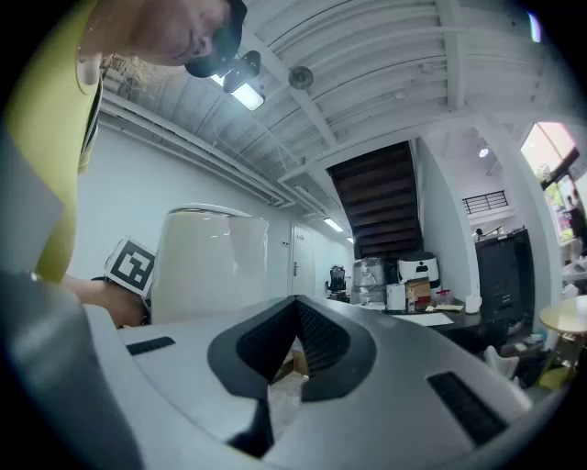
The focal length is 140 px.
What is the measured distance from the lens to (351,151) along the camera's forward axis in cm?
161.1

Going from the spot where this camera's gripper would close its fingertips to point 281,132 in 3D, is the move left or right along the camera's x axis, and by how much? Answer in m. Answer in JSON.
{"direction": "left", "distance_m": 0.171}

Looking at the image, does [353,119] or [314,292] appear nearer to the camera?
[353,119]

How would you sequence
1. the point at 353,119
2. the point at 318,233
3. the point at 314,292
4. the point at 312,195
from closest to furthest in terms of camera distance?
the point at 353,119 < the point at 312,195 < the point at 314,292 < the point at 318,233

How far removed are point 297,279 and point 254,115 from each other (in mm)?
3278

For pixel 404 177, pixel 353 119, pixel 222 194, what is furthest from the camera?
pixel 222 194

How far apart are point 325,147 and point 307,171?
0.449m

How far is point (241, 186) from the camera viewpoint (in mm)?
2549

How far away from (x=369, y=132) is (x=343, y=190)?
1059 millimetres

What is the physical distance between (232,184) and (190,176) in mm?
767

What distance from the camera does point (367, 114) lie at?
4.184 feet

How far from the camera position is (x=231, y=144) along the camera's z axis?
70.96 inches

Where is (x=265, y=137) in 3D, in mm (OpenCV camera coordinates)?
(-405, -1349, 1725)

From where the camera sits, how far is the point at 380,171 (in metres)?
1.861

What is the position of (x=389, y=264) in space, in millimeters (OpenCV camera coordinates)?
(1939, 667, 2457)

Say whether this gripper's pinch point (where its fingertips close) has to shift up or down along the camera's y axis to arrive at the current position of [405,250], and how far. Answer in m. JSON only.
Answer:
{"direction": "down", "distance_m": 0.332}

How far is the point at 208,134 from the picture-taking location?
157.7cm

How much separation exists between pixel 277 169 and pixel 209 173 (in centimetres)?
121.1

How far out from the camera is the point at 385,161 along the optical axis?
1712 mm

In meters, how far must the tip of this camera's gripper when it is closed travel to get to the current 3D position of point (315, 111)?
1.764

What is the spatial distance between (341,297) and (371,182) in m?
2.582

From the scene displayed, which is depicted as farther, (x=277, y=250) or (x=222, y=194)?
(x=277, y=250)

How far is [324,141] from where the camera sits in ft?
5.855

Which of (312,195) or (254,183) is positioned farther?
(312,195)

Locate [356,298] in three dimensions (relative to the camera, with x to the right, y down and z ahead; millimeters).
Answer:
(991, 1063, 1973)

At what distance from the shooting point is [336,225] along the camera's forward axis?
411.2 cm

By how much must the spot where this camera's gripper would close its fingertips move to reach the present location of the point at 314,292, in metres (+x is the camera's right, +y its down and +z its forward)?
(0.581, 1.673, 3.647)
